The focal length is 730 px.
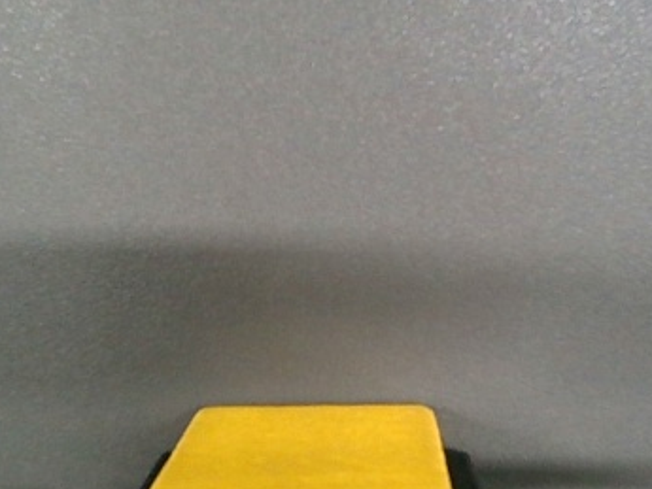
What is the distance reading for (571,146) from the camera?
0.14 meters

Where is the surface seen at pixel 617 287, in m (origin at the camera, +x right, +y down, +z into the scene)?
(0.060, 0.009, 0.148)

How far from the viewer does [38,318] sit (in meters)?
0.15

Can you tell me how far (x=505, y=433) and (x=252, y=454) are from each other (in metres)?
0.06

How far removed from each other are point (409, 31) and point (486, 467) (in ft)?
0.30

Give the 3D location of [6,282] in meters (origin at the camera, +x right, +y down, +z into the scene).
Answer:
(-0.066, 0.008, 0.152)

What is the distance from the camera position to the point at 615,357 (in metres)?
0.15

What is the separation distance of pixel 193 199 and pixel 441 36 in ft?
0.19

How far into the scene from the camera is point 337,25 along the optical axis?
0.469ft

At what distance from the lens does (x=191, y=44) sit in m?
0.14

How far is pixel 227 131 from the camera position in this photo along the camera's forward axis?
0.481 feet

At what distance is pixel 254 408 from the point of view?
150mm

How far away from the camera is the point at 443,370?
0.15 meters

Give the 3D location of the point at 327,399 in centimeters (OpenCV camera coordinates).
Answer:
(0.1, 3.2, 15.3)

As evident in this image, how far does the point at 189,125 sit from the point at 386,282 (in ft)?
0.17

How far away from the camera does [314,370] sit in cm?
15.3

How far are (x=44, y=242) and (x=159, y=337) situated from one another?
0.03 metres

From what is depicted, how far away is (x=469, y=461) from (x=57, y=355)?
8.8cm
